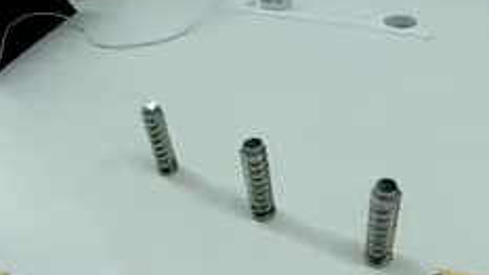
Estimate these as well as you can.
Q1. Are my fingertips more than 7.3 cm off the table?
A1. Yes

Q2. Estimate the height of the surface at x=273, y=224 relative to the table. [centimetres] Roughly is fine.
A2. ~0 cm

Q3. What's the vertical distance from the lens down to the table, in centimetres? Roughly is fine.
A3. ~21 cm

